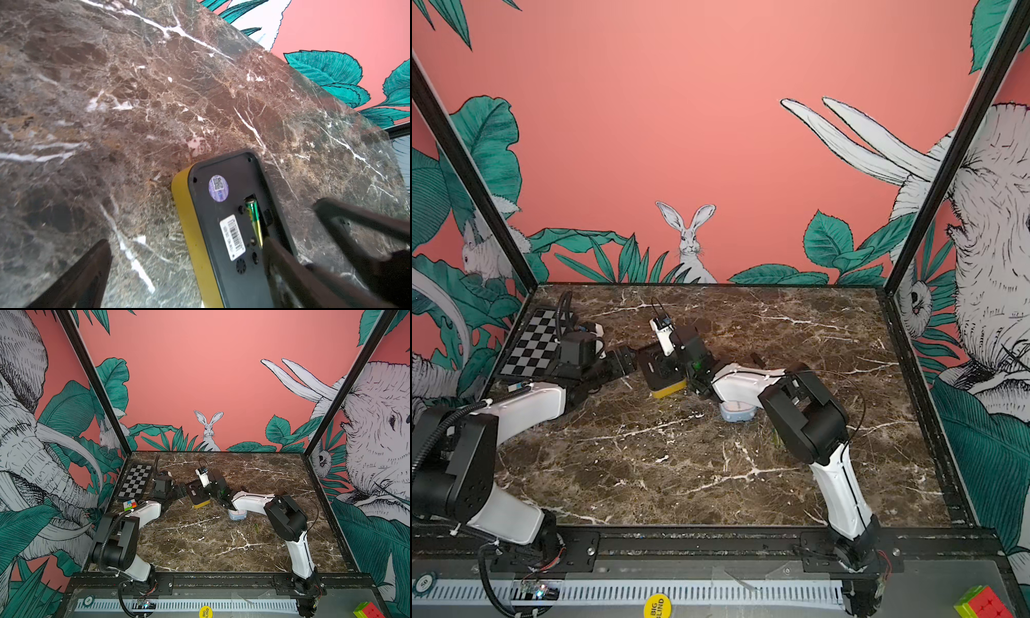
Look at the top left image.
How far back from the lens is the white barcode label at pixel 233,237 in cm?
around 16.5 cm
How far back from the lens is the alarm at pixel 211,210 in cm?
around 15.9 cm
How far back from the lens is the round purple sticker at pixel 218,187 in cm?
around 16.9 cm
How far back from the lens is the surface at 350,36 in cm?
around 39.3 cm
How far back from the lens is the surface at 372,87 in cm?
around 52.5 cm
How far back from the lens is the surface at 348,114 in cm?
around 51.0 cm
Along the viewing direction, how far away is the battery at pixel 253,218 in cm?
around 18.3 cm
